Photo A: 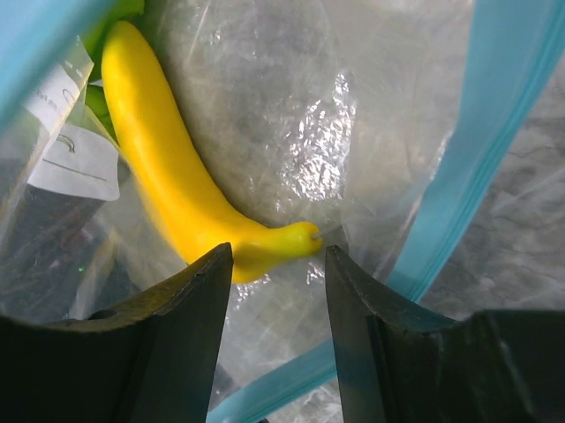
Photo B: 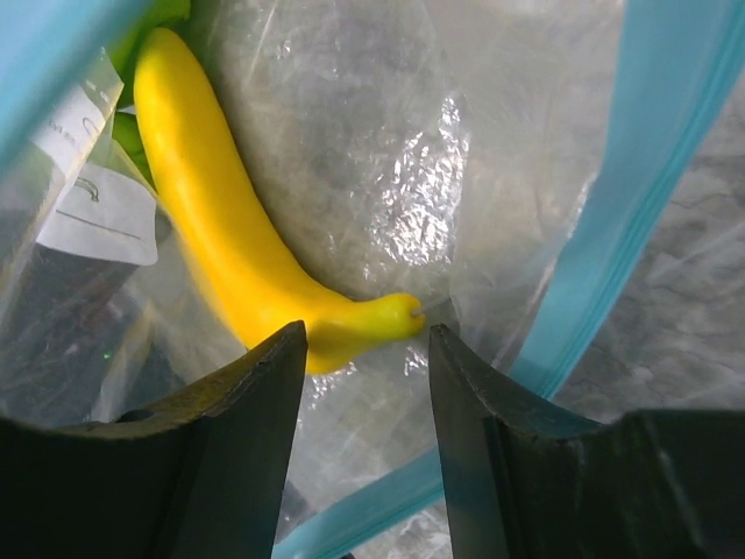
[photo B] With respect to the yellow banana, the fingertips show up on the right side of the frame.
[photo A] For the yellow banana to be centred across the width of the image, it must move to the right.
